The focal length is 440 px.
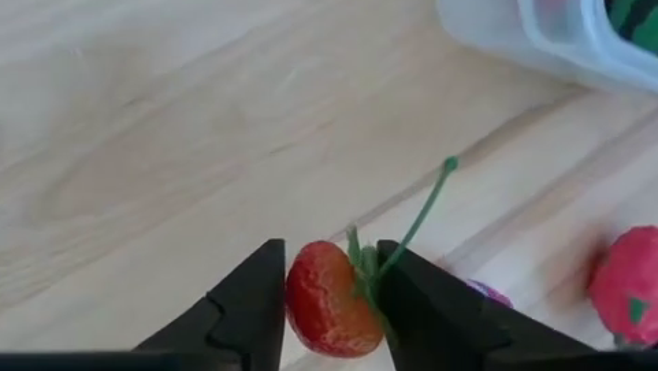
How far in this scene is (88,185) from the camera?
0.502 feet

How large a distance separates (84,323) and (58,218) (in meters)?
0.04

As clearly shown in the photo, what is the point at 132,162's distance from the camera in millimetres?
158

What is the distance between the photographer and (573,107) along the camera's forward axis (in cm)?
25.0

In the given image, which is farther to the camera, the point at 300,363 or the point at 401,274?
the point at 300,363

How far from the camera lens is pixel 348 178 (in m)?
0.20

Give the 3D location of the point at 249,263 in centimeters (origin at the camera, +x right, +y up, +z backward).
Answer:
(-1.6, -1.6, -9.0)

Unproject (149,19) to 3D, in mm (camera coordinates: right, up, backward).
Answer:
(-62, 58, -149)

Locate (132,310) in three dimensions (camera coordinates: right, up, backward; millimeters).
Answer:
(-79, -50, -171)

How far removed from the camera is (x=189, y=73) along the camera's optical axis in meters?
0.16

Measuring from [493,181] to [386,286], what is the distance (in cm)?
16.1

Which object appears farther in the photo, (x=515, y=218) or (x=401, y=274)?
(x=515, y=218)

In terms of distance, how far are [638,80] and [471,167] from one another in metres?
0.09

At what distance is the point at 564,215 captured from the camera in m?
0.27

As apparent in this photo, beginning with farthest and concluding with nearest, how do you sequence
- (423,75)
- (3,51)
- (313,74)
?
(423,75), (313,74), (3,51)

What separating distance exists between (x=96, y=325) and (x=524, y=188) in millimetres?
221

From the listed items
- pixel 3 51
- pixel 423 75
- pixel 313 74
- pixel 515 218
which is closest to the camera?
pixel 3 51

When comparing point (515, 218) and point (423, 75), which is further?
point (515, 218)

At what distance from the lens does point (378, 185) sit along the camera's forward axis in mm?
207

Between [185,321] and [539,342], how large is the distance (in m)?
0.05

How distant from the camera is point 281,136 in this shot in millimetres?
181

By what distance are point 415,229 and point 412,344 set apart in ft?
0.46

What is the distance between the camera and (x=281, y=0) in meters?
0.17
